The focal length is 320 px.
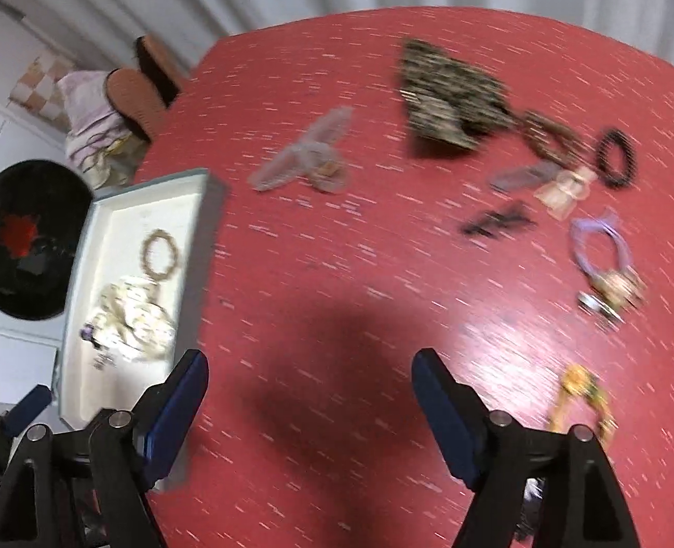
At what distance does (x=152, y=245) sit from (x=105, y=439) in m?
0.28

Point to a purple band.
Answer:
(601,241)

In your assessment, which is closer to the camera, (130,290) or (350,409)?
(350,409)

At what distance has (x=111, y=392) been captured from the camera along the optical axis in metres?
0.27

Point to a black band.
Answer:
(617, 158)

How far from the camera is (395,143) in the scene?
245 mm

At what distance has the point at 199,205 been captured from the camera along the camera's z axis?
0.812ft

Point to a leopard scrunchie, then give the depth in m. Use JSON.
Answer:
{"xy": [447, 104], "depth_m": 0.202}

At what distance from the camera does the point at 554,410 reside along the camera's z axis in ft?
0.52

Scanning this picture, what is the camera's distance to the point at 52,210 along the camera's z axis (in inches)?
25.69

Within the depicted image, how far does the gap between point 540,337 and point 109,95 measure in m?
0.77

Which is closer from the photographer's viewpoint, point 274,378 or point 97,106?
point 274,378

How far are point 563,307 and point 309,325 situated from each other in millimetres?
180

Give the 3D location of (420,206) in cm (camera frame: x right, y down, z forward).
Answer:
(6.1, -4.9, 22.4)

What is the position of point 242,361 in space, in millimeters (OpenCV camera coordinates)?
(-72, 68, 234)

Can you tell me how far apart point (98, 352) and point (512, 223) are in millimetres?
425

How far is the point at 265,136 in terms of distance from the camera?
294mm

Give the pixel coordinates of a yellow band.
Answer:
[576, 390]

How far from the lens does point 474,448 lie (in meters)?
0.07

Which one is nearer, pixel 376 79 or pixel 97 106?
pixel 376 79

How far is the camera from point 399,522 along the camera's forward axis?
0.545 feet
